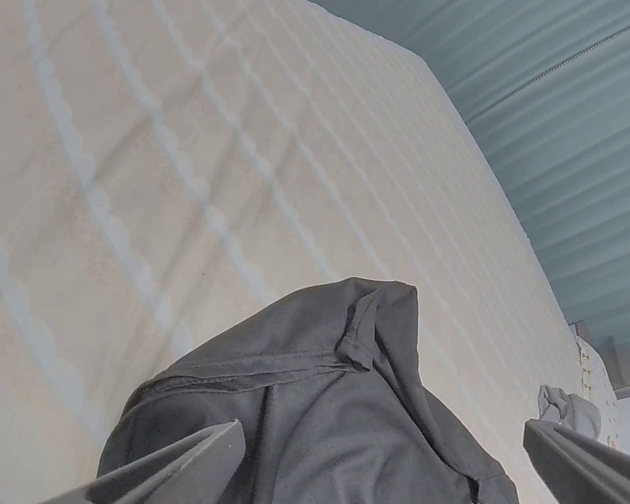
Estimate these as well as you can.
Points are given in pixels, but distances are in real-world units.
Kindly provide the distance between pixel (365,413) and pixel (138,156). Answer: about 288 millimeters
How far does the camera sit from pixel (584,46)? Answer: about 876 millimeters
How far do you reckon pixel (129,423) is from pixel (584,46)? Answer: about 1768 millimeters
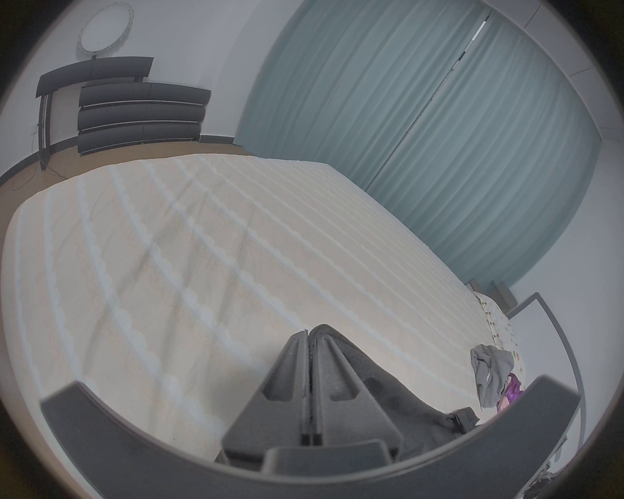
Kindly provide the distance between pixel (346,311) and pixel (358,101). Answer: about 1545 millimeters
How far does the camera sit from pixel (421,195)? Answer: about 1153 millimeters
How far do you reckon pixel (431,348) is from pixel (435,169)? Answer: about 1284 millimeters
